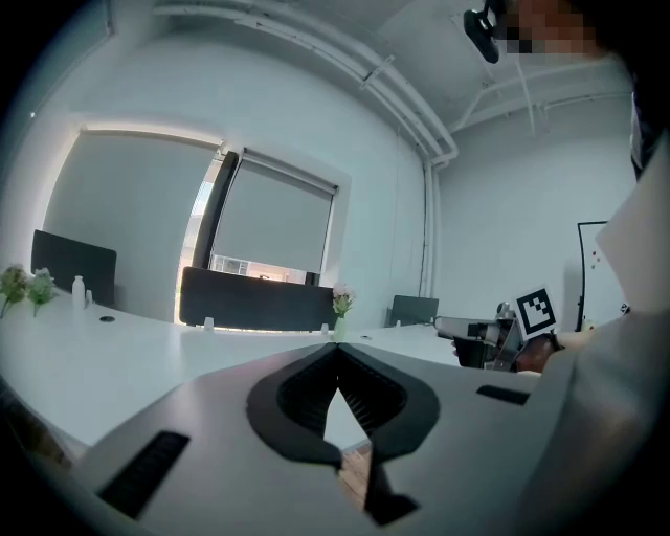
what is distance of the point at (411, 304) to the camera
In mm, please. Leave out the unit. 1193
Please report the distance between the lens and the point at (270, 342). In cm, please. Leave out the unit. 58.1
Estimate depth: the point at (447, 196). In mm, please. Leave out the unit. 1606
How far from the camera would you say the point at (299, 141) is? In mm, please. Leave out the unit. 797
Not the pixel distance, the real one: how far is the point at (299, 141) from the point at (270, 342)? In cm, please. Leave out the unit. 109.2
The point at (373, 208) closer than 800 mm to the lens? no
